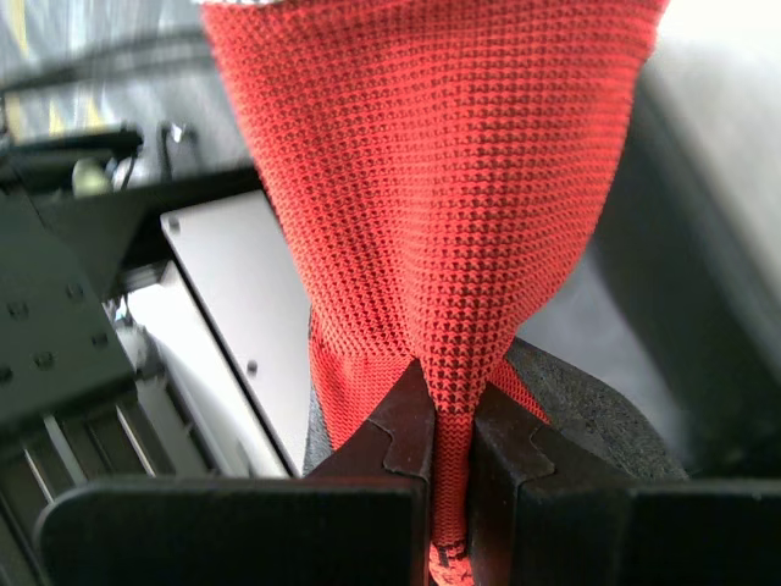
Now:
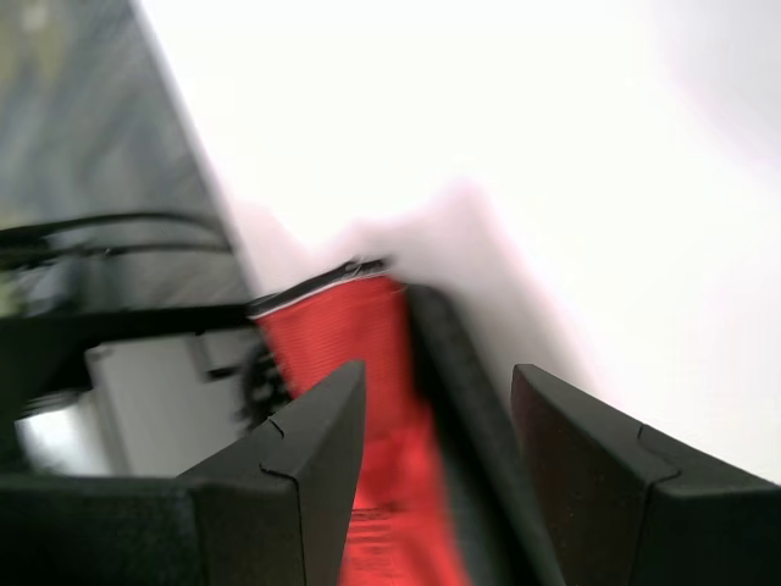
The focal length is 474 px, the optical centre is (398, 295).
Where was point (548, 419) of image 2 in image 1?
on the gripper
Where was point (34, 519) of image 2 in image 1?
on the gripper
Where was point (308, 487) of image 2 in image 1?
on the gripper
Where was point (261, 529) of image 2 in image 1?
on the gripper
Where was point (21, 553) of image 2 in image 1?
on the gripper
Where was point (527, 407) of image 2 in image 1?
on the gripper
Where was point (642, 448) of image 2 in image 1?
on the gripper
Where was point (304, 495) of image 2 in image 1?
on the gripper
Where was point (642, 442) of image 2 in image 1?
on the gripper
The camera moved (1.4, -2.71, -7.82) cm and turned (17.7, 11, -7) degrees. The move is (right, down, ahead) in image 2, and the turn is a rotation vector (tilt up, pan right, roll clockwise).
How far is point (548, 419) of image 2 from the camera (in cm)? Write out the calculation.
Same point in image 1: it moves with the camera, so can't triangulate
Depth by eye ~ 8.4 cm
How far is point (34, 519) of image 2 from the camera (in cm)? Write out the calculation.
Same point in image 1: it moves with the camera, so can't triangulate
Depth by eye ~ 3.5 cm
